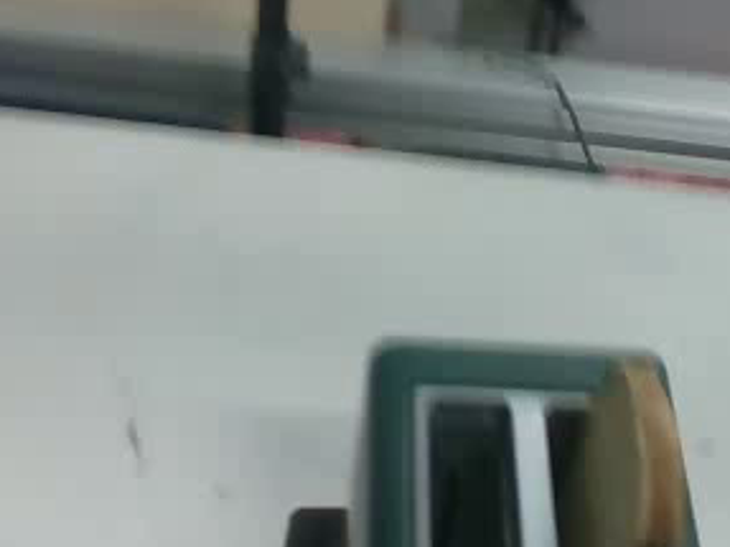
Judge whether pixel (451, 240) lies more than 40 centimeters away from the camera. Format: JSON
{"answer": true}
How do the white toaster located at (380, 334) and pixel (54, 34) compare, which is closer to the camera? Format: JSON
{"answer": null}
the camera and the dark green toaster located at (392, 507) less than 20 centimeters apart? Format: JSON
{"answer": false}
